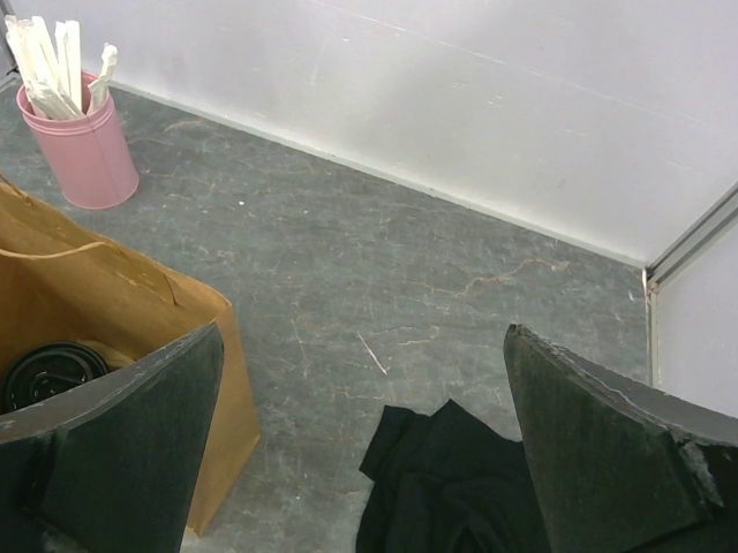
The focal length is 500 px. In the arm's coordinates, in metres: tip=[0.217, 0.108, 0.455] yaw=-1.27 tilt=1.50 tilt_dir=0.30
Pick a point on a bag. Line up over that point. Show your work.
Bag: pixel (5, 281)
Spot straight below the gripper: (309, 542)
Gap right in the picture ≈ -0.285 m
Gap up in the picture ≈ 0.174 m
Picture right, in the arm's axes = (cos(yaw), sin(yaw)) = (cos(-1.27), sin(-1.27)) = (0.296, -0.955)
Picture up, in the arm's axes = (-sin(yaw), cos(yaw)) = (0.955, 0.296)
Move = gap right × picture right + gap up × picture up = -0.285 × (0.296, -0.955) + 0.174 × (0.955, 0.296) = (0.082, 0.324) m
Goal = tip + move = (0.217, 0.108) + (0.082, 0.324) = (0.299, 0.432) m
Distance to move = √(0.082² + 0.324²) = 0.334 m
Lined up already (within 0.02 m)? 0.334 ≥ 0.02, so no
